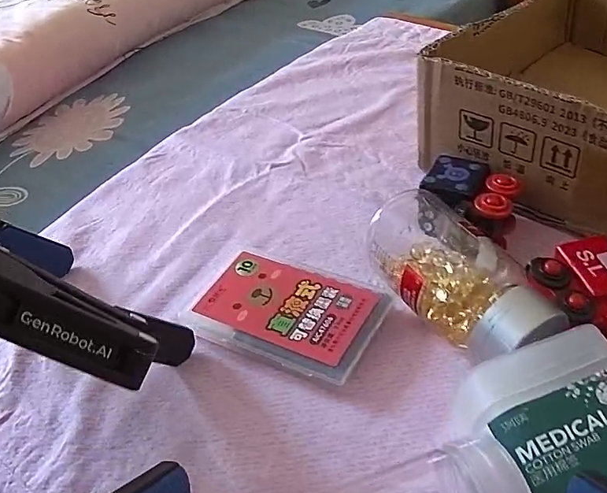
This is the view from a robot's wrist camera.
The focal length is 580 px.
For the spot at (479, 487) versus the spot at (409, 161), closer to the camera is the spot at (479, 487).
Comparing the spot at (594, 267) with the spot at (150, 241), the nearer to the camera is the spot at (594, 267).
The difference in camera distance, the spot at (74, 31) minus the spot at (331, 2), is -194 millimetres.
